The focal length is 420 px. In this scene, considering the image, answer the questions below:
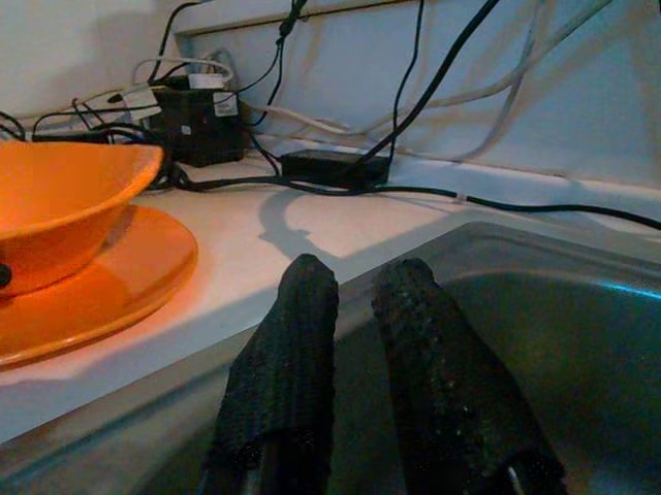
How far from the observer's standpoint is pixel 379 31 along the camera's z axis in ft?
1.46

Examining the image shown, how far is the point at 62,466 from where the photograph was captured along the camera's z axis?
0.15m

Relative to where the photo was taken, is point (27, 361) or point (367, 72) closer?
point (27, 361)

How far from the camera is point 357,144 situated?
0.52 m

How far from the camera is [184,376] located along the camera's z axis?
0.19 m

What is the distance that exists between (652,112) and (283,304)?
366mm

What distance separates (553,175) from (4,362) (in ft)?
1.38

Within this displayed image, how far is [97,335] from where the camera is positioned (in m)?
0.21

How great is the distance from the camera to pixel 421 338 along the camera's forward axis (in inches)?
2.78

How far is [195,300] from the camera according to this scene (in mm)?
258

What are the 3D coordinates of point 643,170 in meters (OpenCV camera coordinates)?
(0.253, -0.061, 0.335)

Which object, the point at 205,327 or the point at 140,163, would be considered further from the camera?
the point at 140,163

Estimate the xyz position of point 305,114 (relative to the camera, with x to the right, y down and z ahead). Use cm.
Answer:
(-3.4, -17.9, 57.2)

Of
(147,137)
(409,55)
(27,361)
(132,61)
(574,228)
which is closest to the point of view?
(27,361)

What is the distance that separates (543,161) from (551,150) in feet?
0.04

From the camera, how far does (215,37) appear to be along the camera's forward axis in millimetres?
685

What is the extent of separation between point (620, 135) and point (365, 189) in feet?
0.79

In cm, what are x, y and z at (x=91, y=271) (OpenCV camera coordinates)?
(-15.4, 1.7, 26.8)

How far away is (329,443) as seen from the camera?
2.43 inches

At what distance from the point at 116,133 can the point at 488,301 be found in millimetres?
464

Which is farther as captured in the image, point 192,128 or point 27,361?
point 192,128

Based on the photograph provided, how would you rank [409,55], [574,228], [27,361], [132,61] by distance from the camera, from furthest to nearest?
[132,61] → [409,55] → [574,228] → [27,361]

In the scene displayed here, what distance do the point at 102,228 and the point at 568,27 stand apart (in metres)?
0.33
